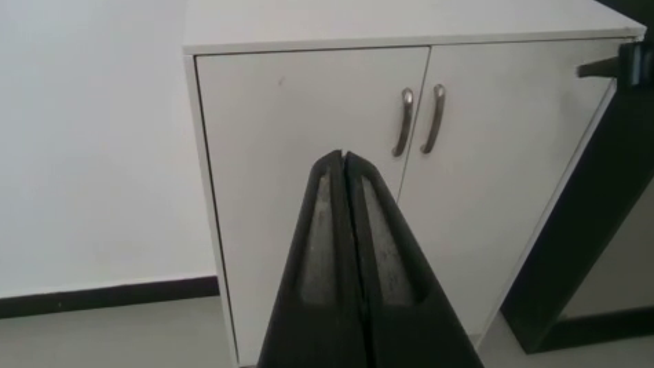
Prompt: So is the cabinet at column 324, row 84 further from the camera than 25 cm, would you say?
A. Yes B. No
Response: A

Prompt: For this image, is the camera closer to the surface at column 64, row 338 or not, when compared with the surface at column 113, row 137?
A. No B. Yes
Response: A

Prompt: Looking at this photo, what's the depth of the surface at column 280, row 72?
A. 64.5 cm B. 44.6 cm
Response: B

